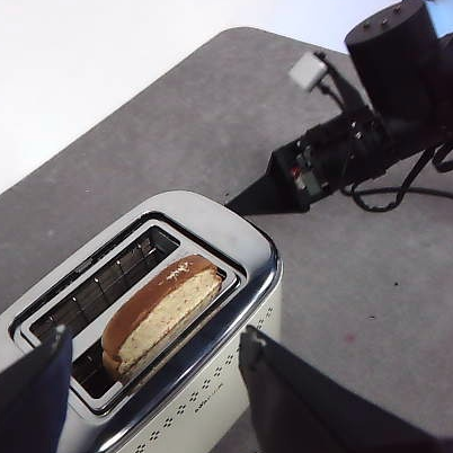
wrist-cam end effector alignment to the toaster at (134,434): Left by 2 cm / down by 18 cm.
end effector advance needed to reach the bread: 21 cm.
the toaster range from camera: 35 cm.
